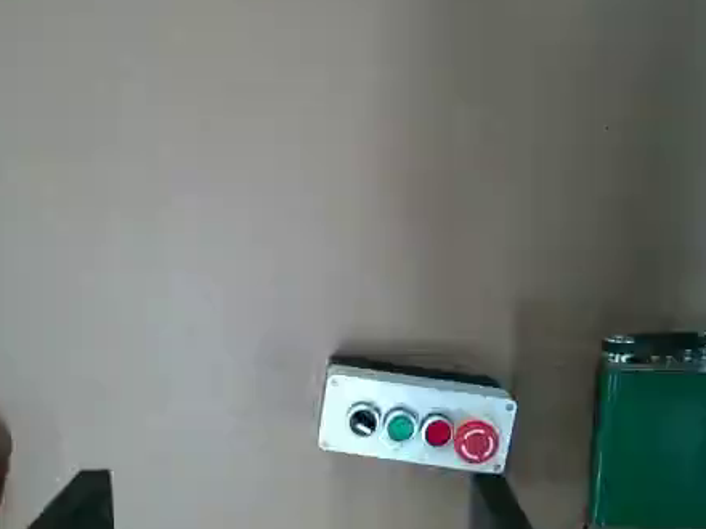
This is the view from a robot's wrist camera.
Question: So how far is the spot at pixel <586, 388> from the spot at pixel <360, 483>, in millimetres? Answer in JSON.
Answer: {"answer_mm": 246}

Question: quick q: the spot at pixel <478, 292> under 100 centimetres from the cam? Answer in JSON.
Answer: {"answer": true}

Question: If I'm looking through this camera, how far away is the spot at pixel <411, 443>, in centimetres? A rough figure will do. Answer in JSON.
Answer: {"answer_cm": 55}

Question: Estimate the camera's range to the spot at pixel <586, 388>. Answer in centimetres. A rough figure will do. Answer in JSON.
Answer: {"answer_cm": 63}

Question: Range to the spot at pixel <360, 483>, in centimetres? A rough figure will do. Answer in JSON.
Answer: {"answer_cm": 63}

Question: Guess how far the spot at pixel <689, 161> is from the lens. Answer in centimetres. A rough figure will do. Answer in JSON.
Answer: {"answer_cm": 60}

